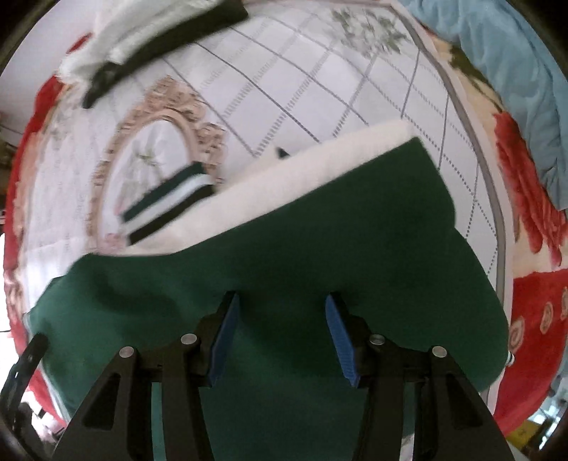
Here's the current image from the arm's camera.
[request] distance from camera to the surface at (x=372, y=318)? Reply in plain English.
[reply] Roughly 12.1 centimetres.
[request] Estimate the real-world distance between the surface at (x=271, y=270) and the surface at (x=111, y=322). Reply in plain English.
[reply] The distance is about 15.7 centimetres.
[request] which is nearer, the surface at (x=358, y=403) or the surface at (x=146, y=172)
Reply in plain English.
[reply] Pretty sure it's the surface at (x=358, y=403).
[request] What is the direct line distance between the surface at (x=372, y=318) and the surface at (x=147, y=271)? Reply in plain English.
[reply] Straight line: 15.8 centimetres.
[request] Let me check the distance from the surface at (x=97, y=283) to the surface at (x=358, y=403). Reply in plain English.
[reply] My estimate is 23.4 centimetres.
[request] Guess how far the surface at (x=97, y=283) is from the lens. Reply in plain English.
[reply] Roughly 13.5 centimetres.
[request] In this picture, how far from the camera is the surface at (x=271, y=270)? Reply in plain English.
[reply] It's 12.5 centimetres away.
